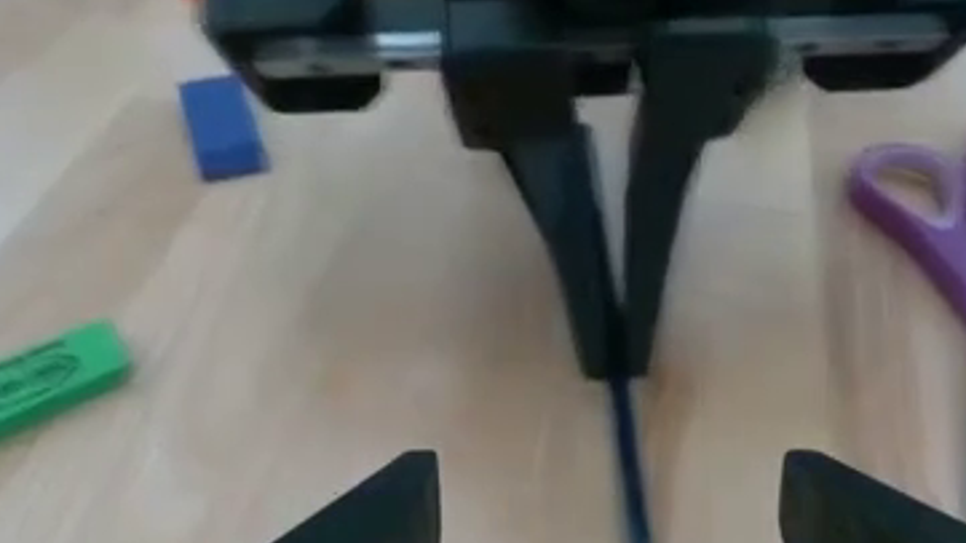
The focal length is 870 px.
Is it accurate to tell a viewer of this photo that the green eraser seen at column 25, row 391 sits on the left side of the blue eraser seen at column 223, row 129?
yes

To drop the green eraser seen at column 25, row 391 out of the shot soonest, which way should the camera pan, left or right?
right

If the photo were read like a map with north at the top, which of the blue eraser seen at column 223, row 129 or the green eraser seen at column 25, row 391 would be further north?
the blue eraser

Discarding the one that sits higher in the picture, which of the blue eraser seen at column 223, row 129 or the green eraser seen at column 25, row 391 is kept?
the green eraser

